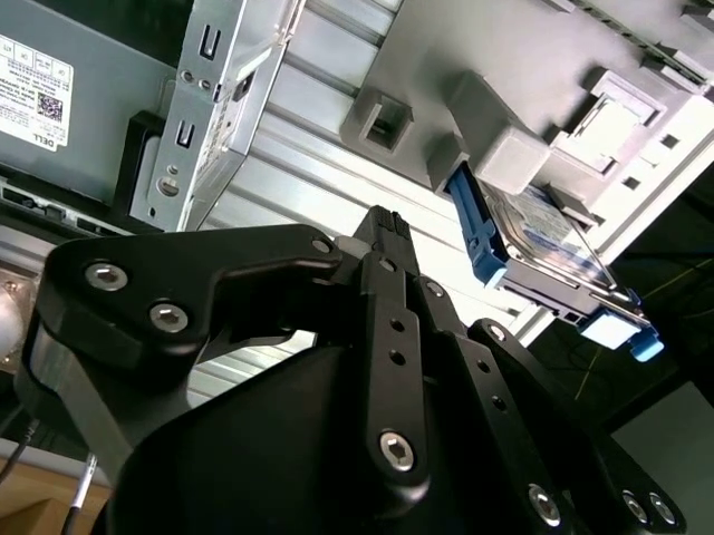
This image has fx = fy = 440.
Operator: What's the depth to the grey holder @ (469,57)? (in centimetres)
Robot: Maybe 31.1 cm.
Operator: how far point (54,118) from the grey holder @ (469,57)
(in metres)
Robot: It comes to 0.258 m.
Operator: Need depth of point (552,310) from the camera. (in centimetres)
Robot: I'd estimate 24.7 cm.
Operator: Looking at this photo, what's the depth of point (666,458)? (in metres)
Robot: The camera is 1.591 m from point (666,458).
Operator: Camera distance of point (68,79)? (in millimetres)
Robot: 182 mm, roughly.
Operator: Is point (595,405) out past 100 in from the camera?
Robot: no
